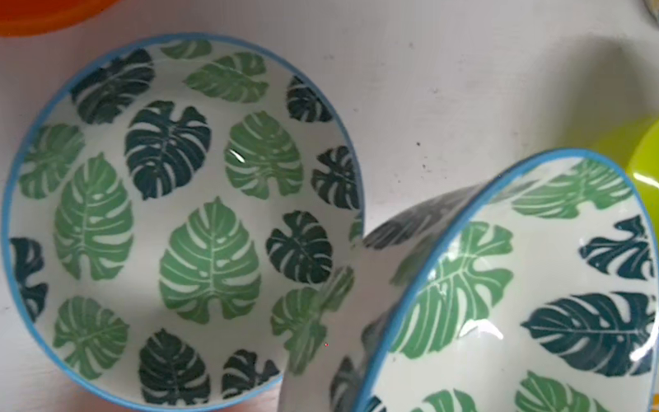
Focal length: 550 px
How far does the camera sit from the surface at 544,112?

32.0 centimeters or so.

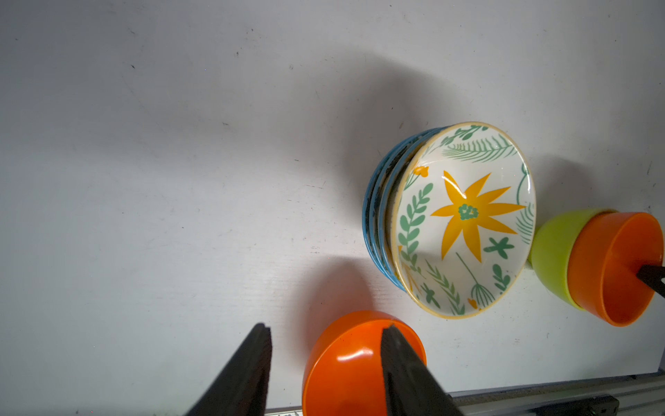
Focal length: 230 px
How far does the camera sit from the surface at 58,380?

17.7 centimeters or so.

